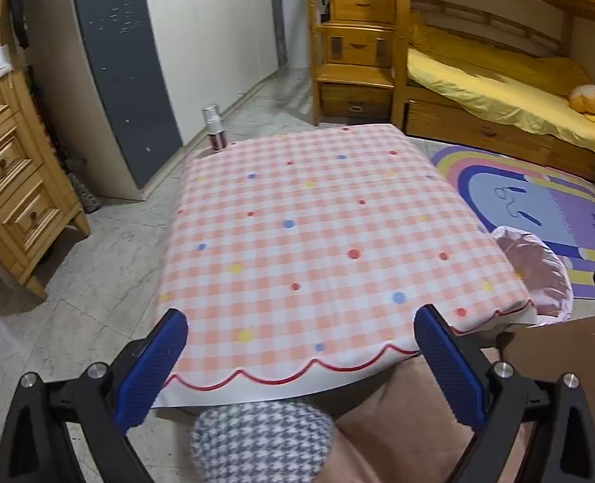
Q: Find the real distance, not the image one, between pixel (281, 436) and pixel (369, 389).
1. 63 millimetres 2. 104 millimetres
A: 2.
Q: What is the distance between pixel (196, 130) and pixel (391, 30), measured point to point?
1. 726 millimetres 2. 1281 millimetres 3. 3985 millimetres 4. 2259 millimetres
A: 2.
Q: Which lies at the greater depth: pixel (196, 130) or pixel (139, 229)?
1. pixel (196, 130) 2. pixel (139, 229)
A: 1.
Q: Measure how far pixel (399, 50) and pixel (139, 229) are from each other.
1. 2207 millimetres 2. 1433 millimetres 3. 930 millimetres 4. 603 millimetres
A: 2.
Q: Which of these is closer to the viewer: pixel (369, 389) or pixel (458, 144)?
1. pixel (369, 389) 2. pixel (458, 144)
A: 1.
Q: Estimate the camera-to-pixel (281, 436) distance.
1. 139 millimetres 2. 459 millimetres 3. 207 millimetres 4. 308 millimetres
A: 3.
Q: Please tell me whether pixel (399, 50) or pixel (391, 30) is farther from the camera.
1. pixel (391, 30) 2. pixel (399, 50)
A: 1.
